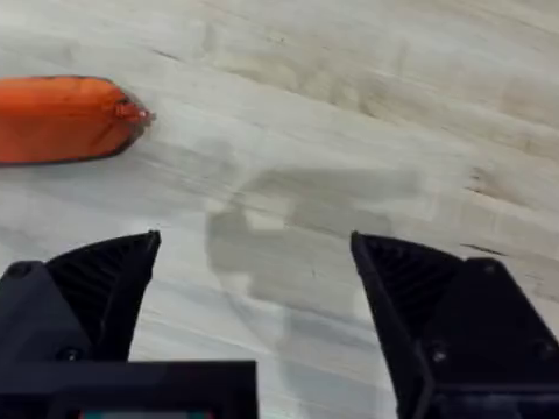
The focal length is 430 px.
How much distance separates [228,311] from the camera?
18.33 inches

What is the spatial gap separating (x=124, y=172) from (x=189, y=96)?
10.9 cm

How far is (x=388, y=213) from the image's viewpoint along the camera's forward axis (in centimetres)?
47.5

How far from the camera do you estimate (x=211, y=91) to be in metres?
0.454

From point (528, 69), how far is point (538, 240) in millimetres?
188

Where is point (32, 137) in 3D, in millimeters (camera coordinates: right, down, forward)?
(-231, -67, 383)

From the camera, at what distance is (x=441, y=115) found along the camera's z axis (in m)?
0.476

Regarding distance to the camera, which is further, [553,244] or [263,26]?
[553,244]

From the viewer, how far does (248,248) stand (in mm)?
464

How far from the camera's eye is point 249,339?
469mm

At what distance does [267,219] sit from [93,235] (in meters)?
0.189

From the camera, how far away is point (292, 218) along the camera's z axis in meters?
0.467

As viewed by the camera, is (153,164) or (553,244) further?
(553,244)

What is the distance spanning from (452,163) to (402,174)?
2.21 inches

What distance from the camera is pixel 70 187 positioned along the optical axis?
0.446 metres

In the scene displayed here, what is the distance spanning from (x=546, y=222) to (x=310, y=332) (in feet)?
0.942

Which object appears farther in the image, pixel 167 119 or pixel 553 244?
pixel 553 244

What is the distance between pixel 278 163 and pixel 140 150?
15.0cm

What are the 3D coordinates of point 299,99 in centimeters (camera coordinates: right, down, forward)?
(2.1, -11.9, 46.2)

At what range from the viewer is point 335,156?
46.8cm

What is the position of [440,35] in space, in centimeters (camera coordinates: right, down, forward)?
(17.4, -18.9, 47.2)
